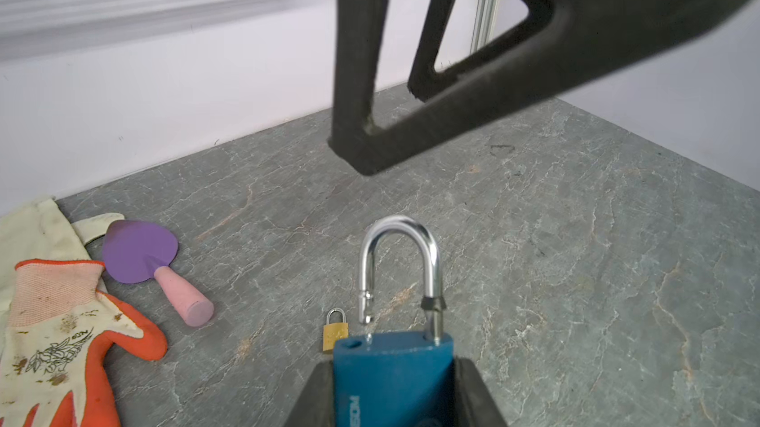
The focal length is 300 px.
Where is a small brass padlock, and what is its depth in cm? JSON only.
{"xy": [335, 327], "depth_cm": 30.1}
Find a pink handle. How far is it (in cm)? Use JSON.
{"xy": [189, 301], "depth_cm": 29.0}
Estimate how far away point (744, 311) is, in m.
0.318
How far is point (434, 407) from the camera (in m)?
0.085
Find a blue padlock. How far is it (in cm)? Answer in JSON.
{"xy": [393, 368], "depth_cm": 8.7}
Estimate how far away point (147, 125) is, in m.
0.486
